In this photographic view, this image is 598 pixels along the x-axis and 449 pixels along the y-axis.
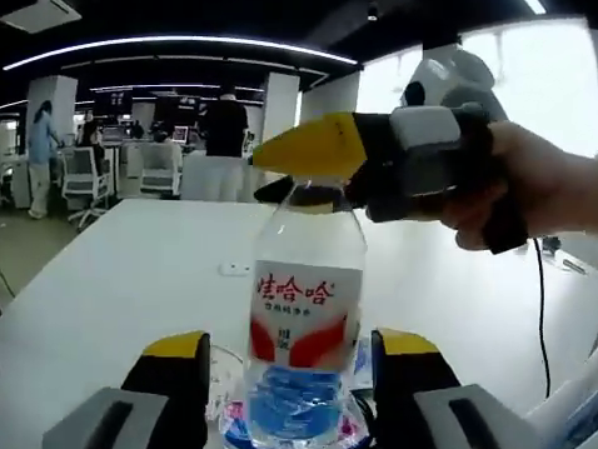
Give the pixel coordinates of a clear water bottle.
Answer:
(308,295)

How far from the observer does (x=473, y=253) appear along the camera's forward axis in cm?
85.6

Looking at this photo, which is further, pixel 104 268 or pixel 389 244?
pixel 389 244

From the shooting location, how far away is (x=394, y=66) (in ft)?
10.998

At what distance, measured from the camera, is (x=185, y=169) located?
1.223 m

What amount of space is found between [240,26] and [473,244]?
4382 mm

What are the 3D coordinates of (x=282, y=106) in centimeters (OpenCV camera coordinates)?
(-37.1, -266.4, 557.7)

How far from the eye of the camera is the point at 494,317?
46.3cm

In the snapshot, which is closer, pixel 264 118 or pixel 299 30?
pixel 299 30

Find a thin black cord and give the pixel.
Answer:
(542, 307)

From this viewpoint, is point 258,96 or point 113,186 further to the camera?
point 258,96

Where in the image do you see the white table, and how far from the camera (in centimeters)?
(121, 295), 40.4 centimeters

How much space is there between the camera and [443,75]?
0.470 ft

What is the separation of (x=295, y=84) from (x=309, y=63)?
86.5 centimetres

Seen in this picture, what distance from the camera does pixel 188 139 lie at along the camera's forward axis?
3.260m

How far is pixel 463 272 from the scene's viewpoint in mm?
688

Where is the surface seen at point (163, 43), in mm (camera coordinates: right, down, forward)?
(-2477, -3329, 3531)

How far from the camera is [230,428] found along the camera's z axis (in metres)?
0.203

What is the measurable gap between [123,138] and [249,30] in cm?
251.3

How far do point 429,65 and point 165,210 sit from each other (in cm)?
96.0
